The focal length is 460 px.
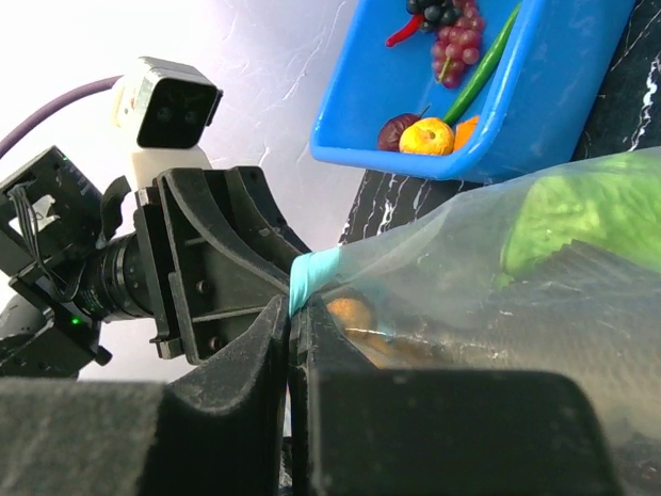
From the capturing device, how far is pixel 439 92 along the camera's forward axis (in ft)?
1.88

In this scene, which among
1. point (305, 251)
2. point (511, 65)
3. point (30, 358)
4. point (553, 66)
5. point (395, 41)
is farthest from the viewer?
point (395, 41)

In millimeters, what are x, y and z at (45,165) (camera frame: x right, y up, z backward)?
(-160, 46, -253)

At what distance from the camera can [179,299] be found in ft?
0.74

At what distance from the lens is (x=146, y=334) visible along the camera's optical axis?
66.7 cm

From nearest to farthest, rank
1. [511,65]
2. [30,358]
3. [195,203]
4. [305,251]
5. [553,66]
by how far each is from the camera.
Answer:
1. [195,203]
2. [305,251]
3. [30,358]
4. [511,65]
5. [553,66]

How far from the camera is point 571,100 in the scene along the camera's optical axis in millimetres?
368

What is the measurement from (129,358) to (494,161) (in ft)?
1.88

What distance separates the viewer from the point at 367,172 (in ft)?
2.27

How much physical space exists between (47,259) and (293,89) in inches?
18.68

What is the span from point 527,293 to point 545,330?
2.2cm

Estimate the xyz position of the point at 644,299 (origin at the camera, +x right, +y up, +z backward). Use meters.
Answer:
(0.176, -0.029, -0.261)

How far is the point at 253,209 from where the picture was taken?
0.25 metres

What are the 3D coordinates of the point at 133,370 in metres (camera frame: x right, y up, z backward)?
(-0.292, -0.182, -0.674)

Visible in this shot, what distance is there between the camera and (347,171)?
0.71m

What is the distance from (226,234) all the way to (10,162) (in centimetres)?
47.4

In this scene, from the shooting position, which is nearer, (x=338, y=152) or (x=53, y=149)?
(x=53, y=149)

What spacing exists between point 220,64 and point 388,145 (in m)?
0.26

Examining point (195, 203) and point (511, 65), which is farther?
point (511, 65)

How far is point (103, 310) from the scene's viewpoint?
28.9 cm

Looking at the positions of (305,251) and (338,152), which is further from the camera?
(338,152)

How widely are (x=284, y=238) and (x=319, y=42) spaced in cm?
50.7

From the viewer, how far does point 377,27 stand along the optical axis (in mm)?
563
